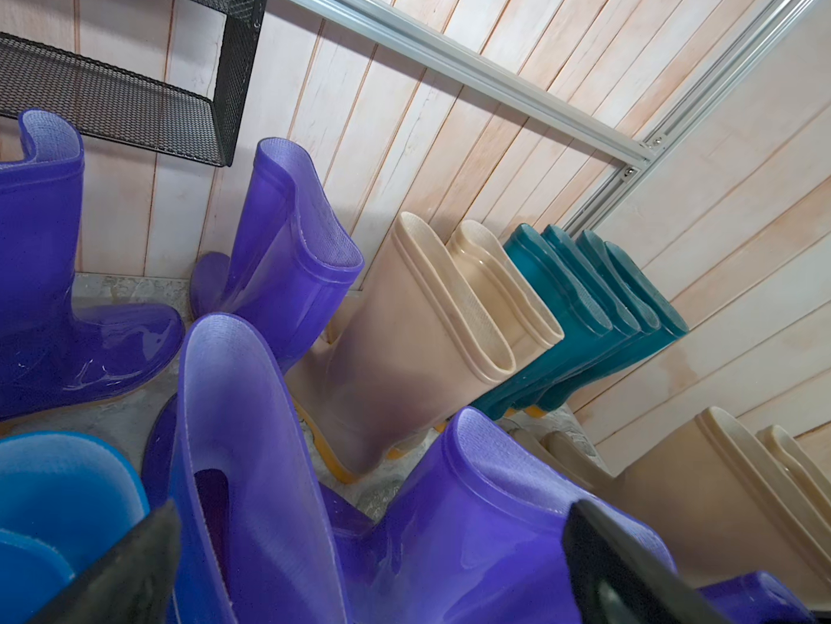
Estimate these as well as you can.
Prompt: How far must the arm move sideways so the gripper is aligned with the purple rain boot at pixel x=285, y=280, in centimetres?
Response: 6.6 centimetres to the left

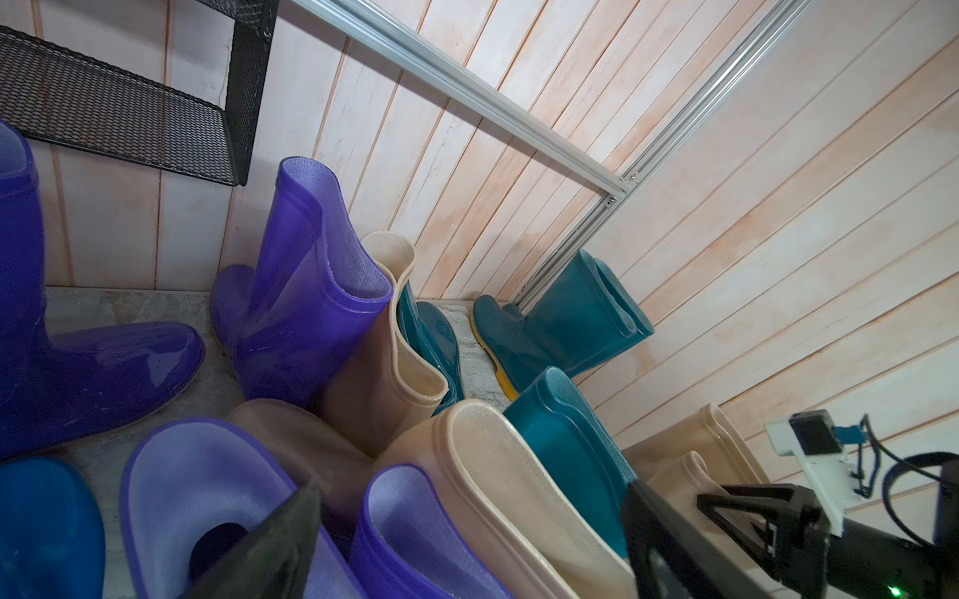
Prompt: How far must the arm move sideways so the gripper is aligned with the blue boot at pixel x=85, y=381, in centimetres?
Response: 33.3 centimetres to the left

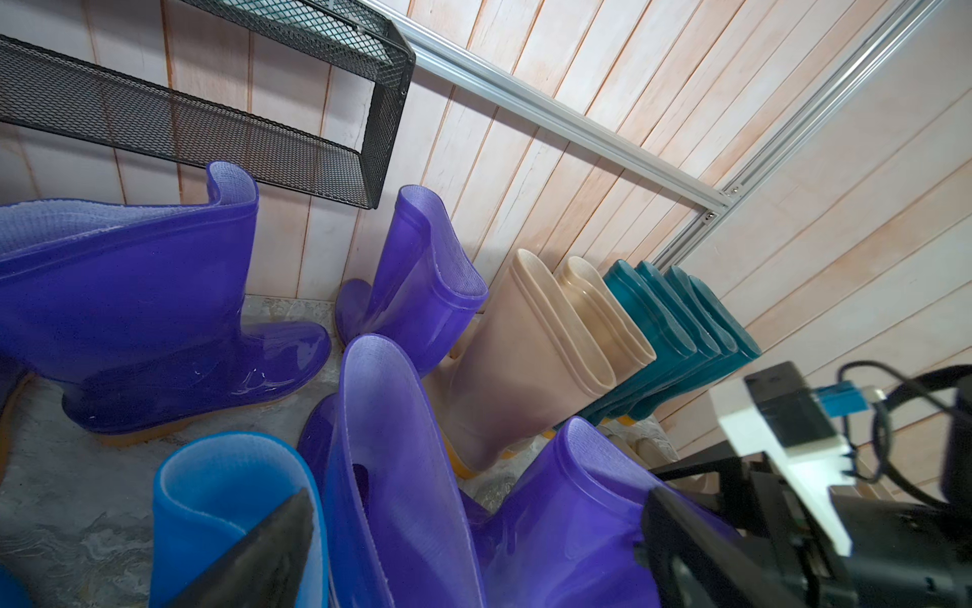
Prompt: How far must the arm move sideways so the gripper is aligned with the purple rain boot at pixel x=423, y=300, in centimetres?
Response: 4.9 centimetres to the left

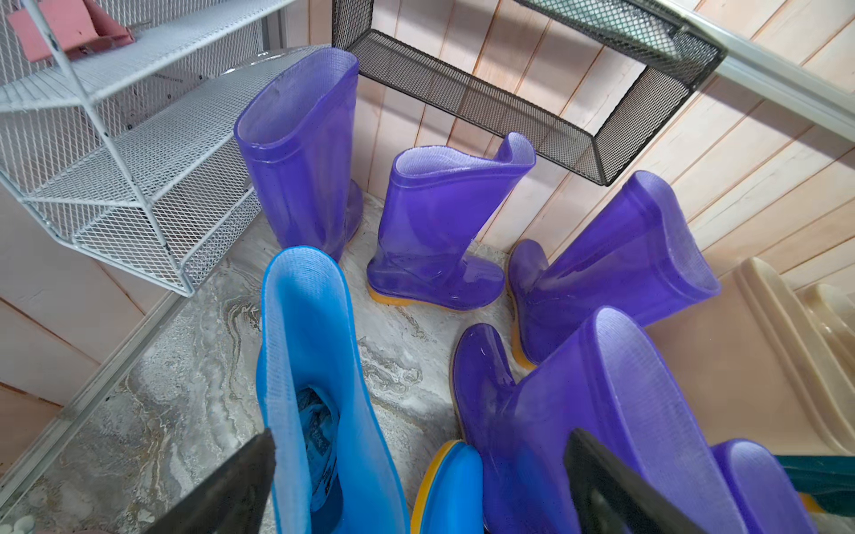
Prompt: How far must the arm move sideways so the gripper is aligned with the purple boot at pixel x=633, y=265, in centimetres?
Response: 21.4 centimetres to the right

